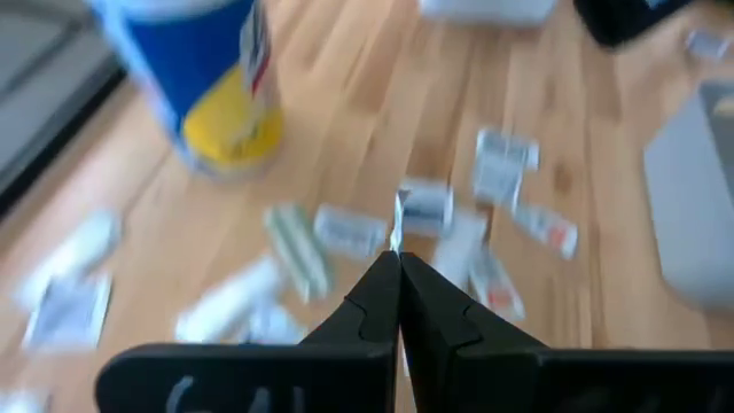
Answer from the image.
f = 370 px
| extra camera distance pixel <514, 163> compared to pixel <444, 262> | 6 centimeters |
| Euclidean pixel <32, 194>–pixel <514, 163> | 46 centimeters |
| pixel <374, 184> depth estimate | 36 centimeters |
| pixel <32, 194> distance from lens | 33 centimeters |
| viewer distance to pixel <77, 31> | 44 centimeters |
